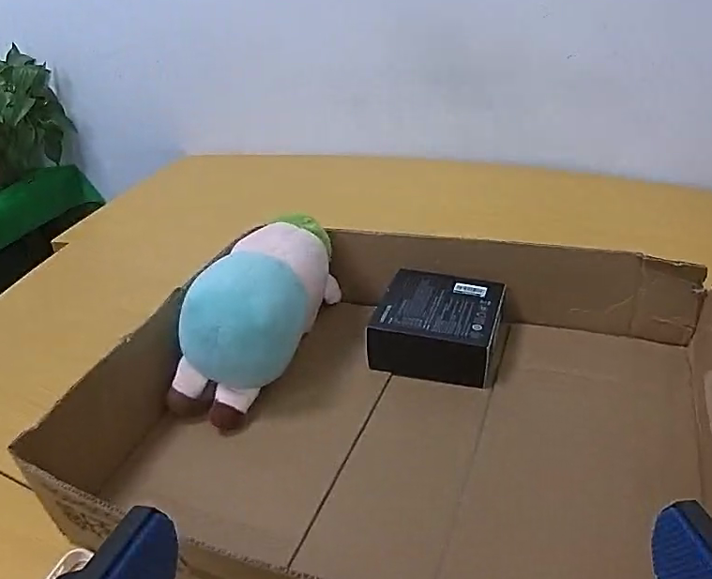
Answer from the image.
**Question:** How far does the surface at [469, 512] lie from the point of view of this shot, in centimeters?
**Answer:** 34.2 centimeters

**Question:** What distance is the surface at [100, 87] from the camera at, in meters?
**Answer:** 1.133 meters

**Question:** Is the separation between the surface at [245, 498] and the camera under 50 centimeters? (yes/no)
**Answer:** yes

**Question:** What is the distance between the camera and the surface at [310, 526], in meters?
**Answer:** 0.347 meters

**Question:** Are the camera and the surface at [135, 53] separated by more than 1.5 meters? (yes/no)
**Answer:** no

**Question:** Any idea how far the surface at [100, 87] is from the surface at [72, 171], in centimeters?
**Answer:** 23.2 centimeters

